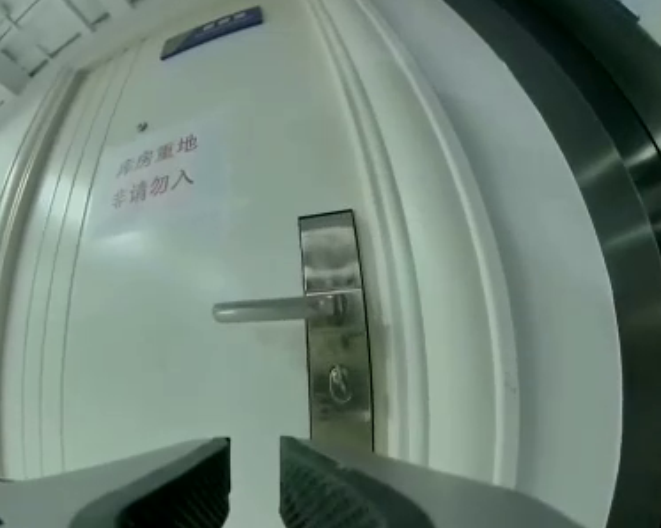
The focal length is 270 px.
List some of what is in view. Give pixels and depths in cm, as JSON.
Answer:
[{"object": "handle", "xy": [282, 309], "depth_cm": 25.3}, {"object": "lock plate", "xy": [335, 332], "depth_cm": 29.2}, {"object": "red-lettered notice", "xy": [155, 165], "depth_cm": 42.2}]

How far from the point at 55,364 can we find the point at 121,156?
1.457ft

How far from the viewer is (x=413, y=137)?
33.5 centimetres

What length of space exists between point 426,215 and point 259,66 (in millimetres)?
471

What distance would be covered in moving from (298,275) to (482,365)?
0.719 feet

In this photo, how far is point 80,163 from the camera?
18.36 inches

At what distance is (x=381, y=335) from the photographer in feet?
0.948

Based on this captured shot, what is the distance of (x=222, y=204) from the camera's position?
0.375 meters

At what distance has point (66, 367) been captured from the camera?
0.942 feet

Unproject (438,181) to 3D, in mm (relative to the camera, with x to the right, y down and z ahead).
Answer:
(122, -93, 307)

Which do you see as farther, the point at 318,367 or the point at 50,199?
the point at 50,199

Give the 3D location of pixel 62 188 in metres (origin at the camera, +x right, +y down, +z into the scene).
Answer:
(-0.619, -0.220, 0.445)

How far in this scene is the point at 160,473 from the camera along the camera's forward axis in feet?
0.155

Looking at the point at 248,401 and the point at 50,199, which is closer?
the point at 248,401

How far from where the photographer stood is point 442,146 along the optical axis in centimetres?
32.1

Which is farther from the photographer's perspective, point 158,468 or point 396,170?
point 396,170

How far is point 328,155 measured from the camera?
0.392m

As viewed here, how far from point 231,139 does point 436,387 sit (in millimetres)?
459
